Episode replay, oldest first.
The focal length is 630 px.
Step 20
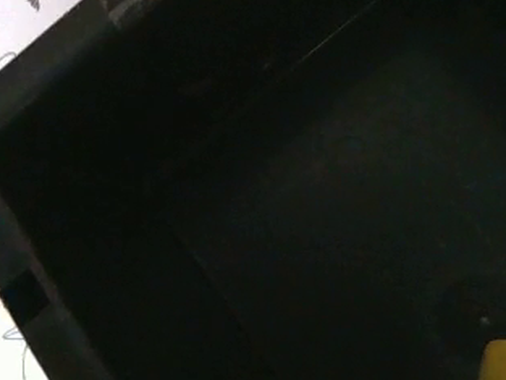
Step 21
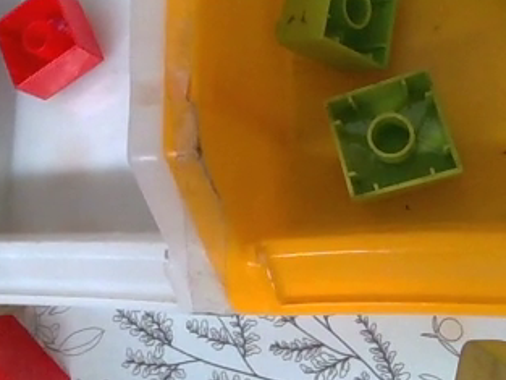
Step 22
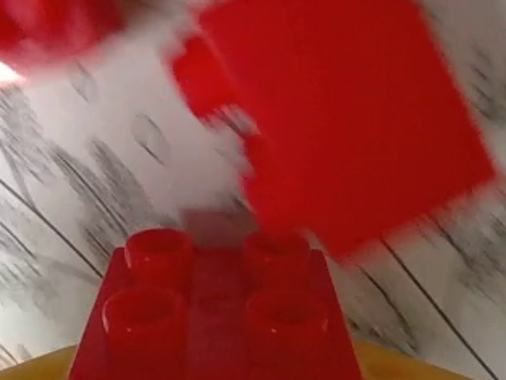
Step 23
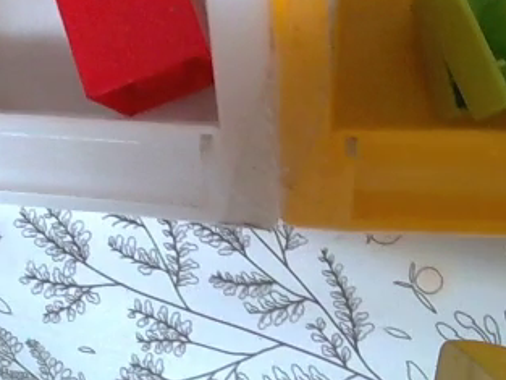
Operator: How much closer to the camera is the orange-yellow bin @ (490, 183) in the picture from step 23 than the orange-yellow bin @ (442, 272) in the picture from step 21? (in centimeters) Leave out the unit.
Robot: 3.7
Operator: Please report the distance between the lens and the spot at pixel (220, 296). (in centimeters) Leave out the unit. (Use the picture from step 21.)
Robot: 18.4
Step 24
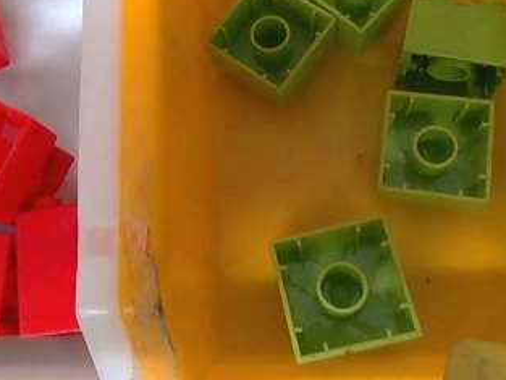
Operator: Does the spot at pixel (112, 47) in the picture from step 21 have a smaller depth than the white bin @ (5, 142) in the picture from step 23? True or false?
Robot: False
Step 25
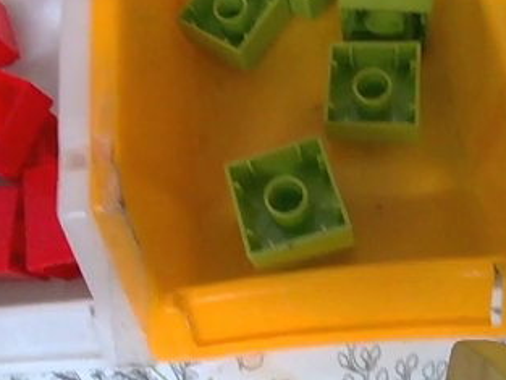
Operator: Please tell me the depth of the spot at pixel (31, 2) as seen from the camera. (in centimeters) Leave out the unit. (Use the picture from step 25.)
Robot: 28.3
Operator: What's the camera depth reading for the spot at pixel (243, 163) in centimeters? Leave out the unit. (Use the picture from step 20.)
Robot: 17.3
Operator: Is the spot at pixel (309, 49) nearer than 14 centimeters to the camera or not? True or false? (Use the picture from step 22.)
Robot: True
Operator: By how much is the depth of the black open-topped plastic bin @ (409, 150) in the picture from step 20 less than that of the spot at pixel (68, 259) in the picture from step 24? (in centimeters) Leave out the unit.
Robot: 2.5
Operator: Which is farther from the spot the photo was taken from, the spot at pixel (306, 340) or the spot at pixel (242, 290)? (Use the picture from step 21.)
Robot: spot at pixel (306, 340)
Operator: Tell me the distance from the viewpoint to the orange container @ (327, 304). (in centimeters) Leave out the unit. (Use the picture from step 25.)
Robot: 19.0
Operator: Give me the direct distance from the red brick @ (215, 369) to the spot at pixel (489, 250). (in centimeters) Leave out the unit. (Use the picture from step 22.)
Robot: 5.4
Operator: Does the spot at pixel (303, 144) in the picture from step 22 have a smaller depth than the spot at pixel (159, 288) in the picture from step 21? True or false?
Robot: True
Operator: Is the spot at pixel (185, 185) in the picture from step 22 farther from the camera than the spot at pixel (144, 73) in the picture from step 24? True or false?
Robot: False
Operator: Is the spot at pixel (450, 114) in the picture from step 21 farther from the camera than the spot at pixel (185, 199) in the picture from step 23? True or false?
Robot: True
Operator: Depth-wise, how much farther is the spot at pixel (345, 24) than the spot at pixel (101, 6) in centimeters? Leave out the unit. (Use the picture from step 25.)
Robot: 4.4
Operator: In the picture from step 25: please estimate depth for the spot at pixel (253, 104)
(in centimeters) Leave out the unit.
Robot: 25.1
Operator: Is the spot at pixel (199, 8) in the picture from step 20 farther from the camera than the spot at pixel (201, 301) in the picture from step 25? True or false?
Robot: False
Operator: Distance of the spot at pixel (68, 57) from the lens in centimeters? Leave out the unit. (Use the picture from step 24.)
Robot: 24.0
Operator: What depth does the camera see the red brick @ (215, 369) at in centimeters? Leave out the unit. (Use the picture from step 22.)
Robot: 6.7
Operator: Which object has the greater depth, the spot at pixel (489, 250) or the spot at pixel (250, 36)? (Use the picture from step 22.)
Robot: spot at pixel (489, 250)
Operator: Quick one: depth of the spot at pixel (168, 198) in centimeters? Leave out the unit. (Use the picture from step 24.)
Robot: 15.3
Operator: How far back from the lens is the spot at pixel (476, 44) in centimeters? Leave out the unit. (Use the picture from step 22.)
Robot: 9.1
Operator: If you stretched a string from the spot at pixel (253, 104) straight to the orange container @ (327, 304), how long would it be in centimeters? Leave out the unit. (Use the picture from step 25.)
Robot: 9.4
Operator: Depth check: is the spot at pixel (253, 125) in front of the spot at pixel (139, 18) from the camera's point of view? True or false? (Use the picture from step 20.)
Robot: False
